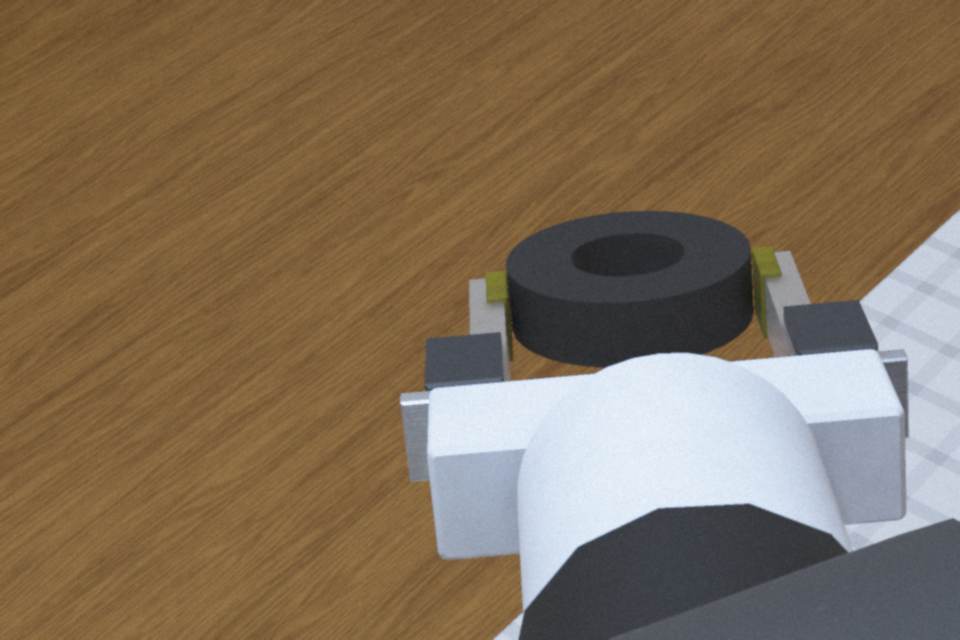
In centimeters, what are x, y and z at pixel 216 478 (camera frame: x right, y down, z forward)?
(-24.1, 14.5, 197.7)

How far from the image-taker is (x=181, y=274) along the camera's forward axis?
2.204 m

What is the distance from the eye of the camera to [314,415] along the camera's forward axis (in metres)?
2.037

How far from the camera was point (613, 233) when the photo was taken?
0.615 meters

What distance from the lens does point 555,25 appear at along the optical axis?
253.6 centimetres

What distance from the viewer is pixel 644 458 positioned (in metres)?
0.432

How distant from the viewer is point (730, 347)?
209.2 cm

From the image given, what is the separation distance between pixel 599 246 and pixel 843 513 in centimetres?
14.4

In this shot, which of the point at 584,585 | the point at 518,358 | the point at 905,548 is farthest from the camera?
the point at 518,358

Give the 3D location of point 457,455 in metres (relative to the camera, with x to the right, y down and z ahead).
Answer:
(-0.005, 0.031, 0.488)

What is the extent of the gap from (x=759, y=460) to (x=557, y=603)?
0.192 ft

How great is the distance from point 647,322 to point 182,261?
168.8 cm

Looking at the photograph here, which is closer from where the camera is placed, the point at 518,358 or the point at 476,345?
the point at 476,345

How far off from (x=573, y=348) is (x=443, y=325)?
5.096 feet

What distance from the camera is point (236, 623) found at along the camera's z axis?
1842mm

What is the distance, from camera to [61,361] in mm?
2107

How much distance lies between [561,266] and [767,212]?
66.23 inches

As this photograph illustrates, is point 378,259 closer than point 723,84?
Yes

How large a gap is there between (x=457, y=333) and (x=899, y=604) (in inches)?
70.23

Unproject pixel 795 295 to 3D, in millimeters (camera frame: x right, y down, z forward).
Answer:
(82, -6, 565)

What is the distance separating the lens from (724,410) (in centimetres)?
45.0

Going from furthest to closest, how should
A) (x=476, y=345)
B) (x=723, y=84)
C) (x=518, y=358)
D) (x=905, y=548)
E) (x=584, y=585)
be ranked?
1. (x=723, y=84)
2. (x=518, y=358)
3. (x=476, y=345)
4. (x=584, y=585)
5. (x=905, y=548)

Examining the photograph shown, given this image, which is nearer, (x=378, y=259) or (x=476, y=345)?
(x=476, y=345)
